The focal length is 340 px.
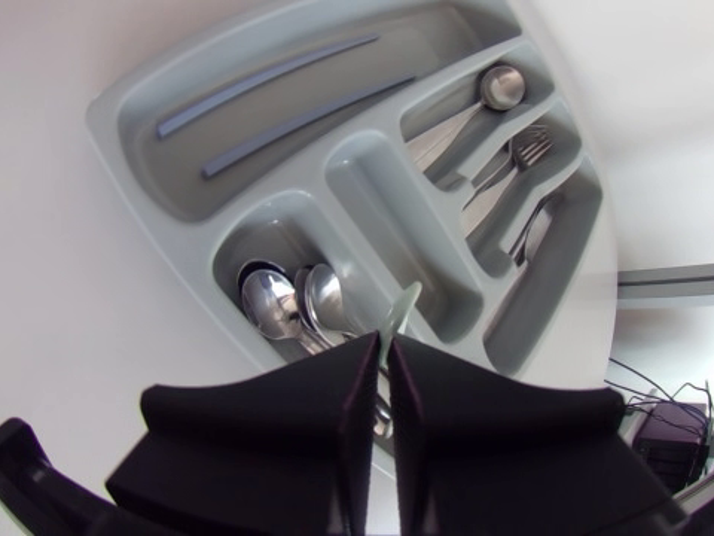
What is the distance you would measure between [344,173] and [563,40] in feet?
1.873

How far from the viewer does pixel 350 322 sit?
18.6cm

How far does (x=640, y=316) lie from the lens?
0.685m

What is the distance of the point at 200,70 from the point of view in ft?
0.450

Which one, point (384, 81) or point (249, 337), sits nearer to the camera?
point (249, 337)

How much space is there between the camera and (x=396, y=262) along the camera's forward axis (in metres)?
0.205

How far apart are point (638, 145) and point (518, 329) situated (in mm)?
556

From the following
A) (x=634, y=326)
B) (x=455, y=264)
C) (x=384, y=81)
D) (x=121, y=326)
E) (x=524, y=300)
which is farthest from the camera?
(x=634, y=326)

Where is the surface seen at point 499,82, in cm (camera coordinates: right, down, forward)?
(13.0, -17.3, 26.2)

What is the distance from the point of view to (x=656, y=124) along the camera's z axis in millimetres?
397

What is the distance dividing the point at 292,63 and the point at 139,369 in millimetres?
197

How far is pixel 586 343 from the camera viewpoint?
14.64 inches

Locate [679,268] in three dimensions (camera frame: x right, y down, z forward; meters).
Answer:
(0.530, 0.010, 0.370)

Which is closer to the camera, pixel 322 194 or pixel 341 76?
pixel 322 194

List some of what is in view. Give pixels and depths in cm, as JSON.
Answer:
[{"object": "tray", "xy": [372, 194], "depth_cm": 19.2}]

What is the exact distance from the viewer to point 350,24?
19.9 centimetres

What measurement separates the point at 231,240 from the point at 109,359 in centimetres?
9.2

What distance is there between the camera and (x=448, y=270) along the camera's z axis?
198mm
